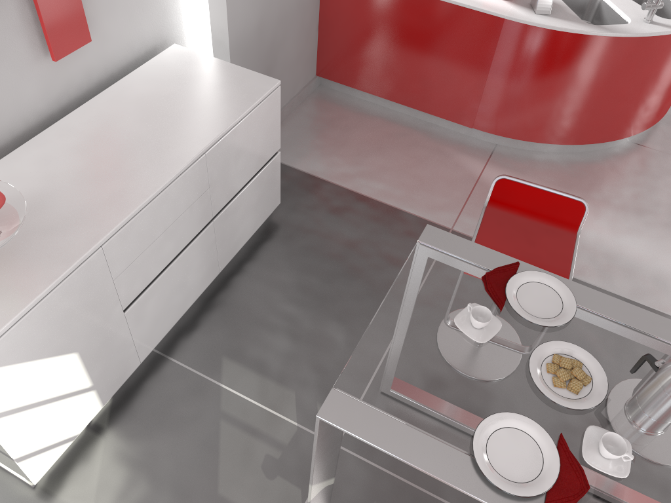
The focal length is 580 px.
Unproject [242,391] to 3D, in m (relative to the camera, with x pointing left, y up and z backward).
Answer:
(0.41, -0.63, -2.60)

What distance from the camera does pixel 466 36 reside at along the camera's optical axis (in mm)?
3534

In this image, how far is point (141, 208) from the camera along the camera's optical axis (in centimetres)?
211

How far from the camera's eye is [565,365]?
1612 mm

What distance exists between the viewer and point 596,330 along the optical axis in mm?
1718

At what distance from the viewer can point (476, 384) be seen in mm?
1568

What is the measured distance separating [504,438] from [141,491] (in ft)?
4.97

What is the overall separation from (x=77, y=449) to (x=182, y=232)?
98 cm

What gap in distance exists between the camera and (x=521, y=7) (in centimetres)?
343

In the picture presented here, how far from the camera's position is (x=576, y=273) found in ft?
10.6

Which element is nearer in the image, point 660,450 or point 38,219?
point 660,450

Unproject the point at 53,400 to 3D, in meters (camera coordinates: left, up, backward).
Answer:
(1.01, -0.53, -2.08)

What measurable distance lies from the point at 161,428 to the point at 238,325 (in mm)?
601

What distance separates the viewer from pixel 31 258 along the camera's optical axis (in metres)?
1.90

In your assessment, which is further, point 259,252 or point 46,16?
point 259,252

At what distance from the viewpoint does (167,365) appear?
8.73 ft

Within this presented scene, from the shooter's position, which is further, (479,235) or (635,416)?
(479,235)

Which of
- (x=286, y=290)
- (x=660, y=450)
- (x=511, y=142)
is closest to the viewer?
(x=660, y=450)

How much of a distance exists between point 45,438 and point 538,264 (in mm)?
1953

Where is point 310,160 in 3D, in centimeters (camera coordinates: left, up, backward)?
(16, 59, -373)

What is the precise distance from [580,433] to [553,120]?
2.70 meters

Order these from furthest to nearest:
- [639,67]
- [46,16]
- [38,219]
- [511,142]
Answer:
[511,142] → [639,67] → [46,16] → [38,219]

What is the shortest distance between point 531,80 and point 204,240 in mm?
2246
